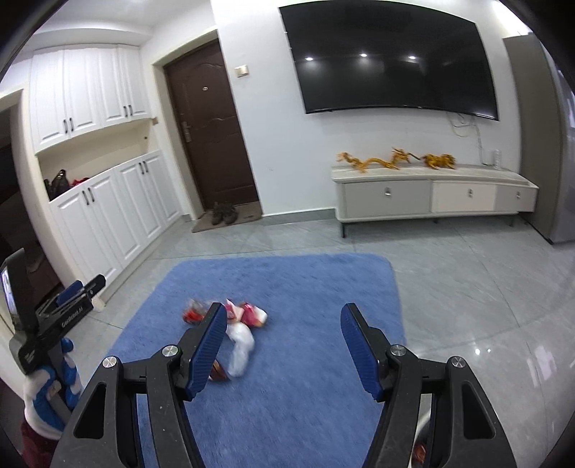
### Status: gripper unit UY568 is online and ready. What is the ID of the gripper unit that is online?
The gripper unit's ID is UY568.

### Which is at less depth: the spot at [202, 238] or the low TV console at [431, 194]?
the low TV console at [431, 194]

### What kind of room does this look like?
A home living room

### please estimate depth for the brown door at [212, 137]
approximately 208.7cm

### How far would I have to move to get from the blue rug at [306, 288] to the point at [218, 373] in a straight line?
approximately 22.7cm

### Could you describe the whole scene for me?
This is a bright room with white walls, a shiny grey tiled floor, a brown door and a large wall-mounted TV above a low white console. A few small red, white and brown items lie on a blue surface in the middle. Black gripper parts show at the bottom and left of the view.

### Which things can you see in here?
TV, console, golden ornaments, brown door, shoes, white cabinets, small crumpled items

